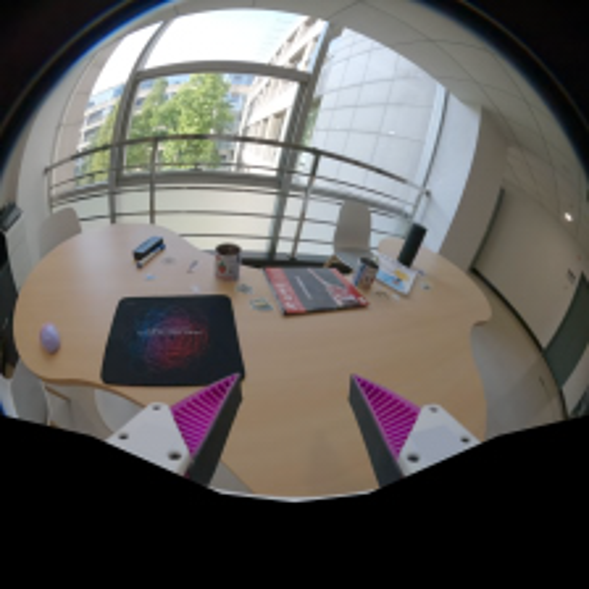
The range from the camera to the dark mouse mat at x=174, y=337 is 419 millimeters.
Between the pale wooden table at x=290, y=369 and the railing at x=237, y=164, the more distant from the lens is the railing.
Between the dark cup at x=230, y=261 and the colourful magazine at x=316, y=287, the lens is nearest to the dark cup.
